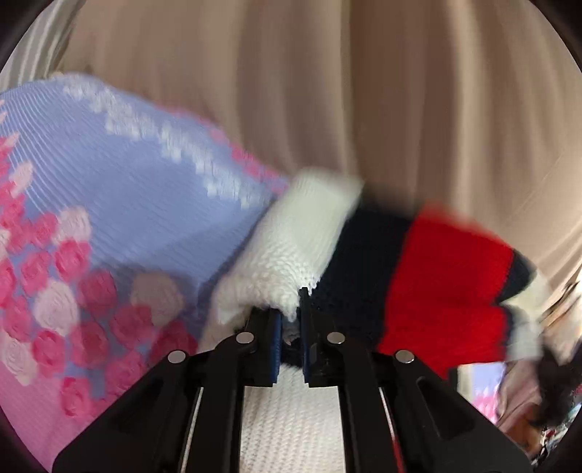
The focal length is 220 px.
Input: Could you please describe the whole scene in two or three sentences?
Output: Dark gripper fingers reach in from the bottom of the photo towards a bunched-up piece of fabric with white, black and red areas. On the left is a blue, textured cover with pink and white flower-like shapes, and a large beige, softly folded surface fills the background.
Input: what is distance between pixel x=130, y=286 and the floral bedspread seen at x=120, y=203
I need it in centimetres. Roughly is fine. Leave out the unit.
Output: 6
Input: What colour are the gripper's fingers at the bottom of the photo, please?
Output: Black or dark grey
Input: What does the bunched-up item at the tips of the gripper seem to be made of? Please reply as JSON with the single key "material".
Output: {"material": "fabric"}
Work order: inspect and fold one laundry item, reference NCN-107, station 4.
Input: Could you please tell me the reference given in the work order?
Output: NCN-107
